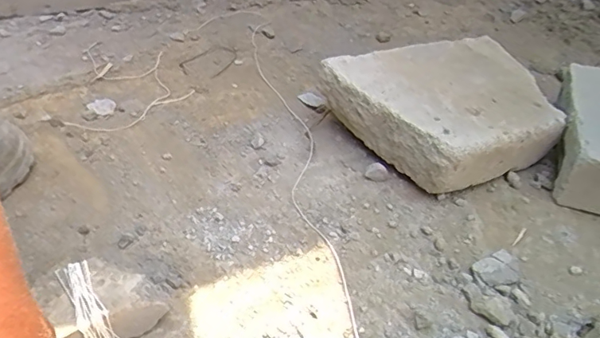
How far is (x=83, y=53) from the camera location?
0.718 metres

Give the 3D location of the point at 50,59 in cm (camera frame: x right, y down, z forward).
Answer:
(-36.8, -16.1, 69.2)

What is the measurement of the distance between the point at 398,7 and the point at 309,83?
1.164ft

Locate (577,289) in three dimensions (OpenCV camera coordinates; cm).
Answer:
(27.1, 11.8, 45.8)

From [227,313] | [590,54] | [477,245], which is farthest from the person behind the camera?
[590,54]

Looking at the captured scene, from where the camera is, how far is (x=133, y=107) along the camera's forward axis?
2.015ft

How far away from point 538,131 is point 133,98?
50.8cm

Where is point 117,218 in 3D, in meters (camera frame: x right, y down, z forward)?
(-0.187, 0.050, 0.481)

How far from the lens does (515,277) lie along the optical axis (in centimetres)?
45.8

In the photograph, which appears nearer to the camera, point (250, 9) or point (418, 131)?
point (418, 131)

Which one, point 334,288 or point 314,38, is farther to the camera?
point 314,38

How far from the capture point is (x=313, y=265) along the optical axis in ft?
1.491

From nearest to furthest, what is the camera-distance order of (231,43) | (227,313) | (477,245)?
(227,313)
(477,245)
(231,43)

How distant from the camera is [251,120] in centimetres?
62.2

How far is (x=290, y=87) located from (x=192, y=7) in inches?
11.88

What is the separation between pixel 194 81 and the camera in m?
0.683

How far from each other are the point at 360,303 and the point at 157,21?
2.015ft

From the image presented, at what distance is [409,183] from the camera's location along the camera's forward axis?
21.45 inches

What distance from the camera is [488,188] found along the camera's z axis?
556 mm

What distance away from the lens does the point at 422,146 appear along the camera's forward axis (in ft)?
1.616

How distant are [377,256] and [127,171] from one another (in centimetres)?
29.1

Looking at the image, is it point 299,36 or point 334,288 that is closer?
point 334,288

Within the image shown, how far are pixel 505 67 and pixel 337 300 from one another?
40.0cm
